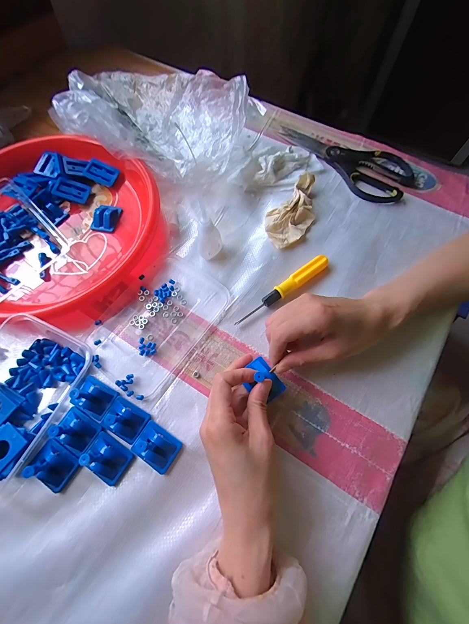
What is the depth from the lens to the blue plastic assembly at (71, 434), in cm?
27.1
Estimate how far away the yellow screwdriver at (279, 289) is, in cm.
33.9
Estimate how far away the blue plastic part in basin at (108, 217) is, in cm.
38.7
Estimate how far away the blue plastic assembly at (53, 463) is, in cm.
26.2
